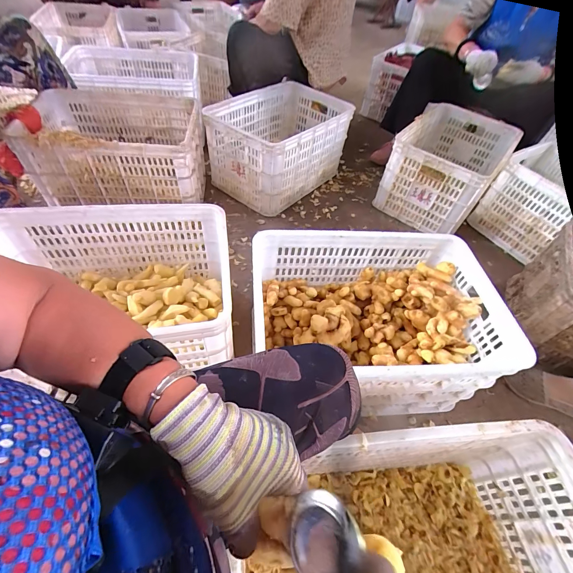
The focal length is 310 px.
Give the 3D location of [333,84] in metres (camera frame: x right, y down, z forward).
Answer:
(0.226, -0.978, 1.482)

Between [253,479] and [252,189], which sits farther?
[252,189]

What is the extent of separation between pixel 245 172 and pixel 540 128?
1.174 m

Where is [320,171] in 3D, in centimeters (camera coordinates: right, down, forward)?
(14.5, -48.7, 129.4)

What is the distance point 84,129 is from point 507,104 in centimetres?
165.8

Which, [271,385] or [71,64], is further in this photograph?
[71,64]

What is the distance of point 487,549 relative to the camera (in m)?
0.572

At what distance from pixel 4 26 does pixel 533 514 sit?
5.290 feet

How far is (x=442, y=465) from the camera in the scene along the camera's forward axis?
2.172 feet

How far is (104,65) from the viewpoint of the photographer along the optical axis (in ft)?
4.261

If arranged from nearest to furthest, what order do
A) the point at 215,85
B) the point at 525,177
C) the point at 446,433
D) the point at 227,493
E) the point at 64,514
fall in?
the point at 64,514 → the point at 227,493 → the point at 446,433 → the point at 525,177 → the point at 215,85

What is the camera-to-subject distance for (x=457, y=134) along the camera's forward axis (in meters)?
1.421

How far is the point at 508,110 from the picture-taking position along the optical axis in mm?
1274

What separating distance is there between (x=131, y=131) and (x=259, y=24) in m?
0.819

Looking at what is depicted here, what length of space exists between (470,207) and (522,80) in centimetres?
59.9

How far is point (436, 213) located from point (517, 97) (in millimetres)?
628

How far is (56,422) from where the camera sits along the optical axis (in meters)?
0.176

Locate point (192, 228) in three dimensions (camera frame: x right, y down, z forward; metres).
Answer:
(-0.238, -0.147, 0.781)

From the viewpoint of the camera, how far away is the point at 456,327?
71.9 centimetres

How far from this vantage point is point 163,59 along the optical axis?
3.985ft

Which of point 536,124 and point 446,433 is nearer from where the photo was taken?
point 446,433

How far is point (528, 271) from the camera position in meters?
0.984

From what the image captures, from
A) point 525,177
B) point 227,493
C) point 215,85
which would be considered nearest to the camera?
point 227,493
